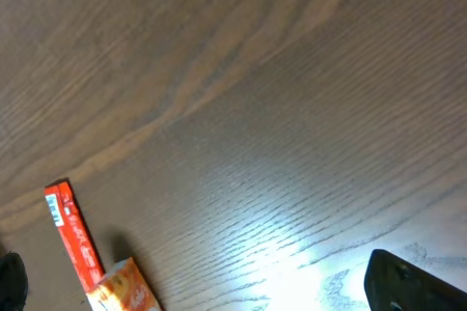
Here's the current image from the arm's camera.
Looking at the picture, is the red packet at x=70, y=222 down or up from the small crinkled packet at x=122, y=300? Just say which.
Up.

Along the image's horizontal axis, which side of the jaws does the red packet at x=70, y=222 fall on?
Left.

gripper too close to the small crinkled packet at x=122, y=300. which way should it move sideways, left or right?
Right.

